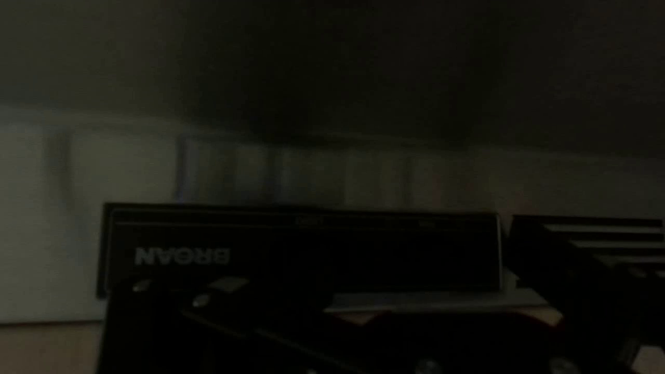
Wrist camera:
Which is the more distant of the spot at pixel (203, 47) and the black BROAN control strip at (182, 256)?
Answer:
the black BROAN control strip at (182, 256)
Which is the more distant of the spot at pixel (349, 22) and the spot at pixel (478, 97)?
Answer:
the spot at pixel (478, 97)
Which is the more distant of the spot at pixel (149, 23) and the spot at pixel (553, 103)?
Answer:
the spot at pixel (553, 103)
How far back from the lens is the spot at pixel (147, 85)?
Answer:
11.3 cm
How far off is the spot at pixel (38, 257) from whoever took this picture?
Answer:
11.6 cm
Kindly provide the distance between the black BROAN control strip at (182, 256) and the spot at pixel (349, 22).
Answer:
8.8 cm
